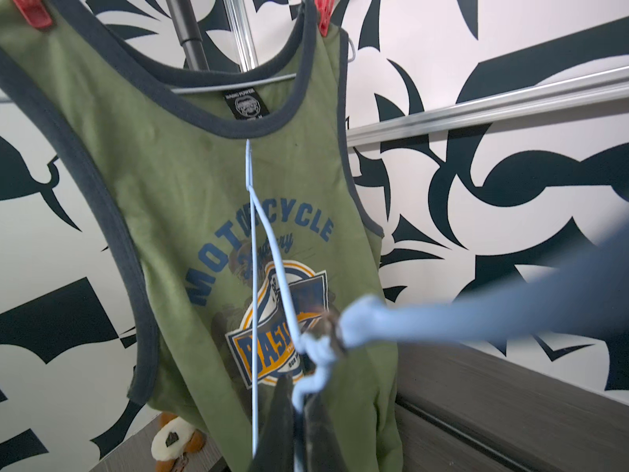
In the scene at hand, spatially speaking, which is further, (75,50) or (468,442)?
(468,442)

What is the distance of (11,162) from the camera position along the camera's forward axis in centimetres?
39.7

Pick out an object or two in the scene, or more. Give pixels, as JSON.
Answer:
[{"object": "light blue hanger", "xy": [320, 352]}]

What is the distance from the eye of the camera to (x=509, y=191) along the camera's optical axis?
410mm

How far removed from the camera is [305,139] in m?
0.32

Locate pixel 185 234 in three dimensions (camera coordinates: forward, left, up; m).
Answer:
(0.231, 0.115, 0.001)

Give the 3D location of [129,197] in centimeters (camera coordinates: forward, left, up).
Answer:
(20.2, 14.4, 2.8)

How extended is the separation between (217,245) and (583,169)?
0.46 m

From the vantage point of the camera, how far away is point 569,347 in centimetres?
42.3

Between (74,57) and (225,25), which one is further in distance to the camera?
(225,25)

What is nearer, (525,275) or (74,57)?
(74,57)

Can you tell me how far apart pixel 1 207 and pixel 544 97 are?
78.0cm

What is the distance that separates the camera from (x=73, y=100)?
6.92 inches

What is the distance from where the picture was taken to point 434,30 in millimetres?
392

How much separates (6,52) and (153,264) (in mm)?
146

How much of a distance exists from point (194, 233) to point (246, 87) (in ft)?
0.53

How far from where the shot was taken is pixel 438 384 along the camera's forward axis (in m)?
0.47

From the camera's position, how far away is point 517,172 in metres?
0.40
